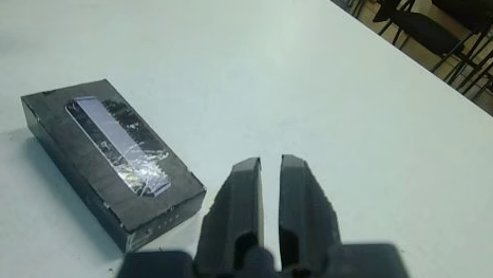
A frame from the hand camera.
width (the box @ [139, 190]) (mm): 57
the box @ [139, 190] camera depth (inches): 7.0
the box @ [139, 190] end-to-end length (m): 0.115
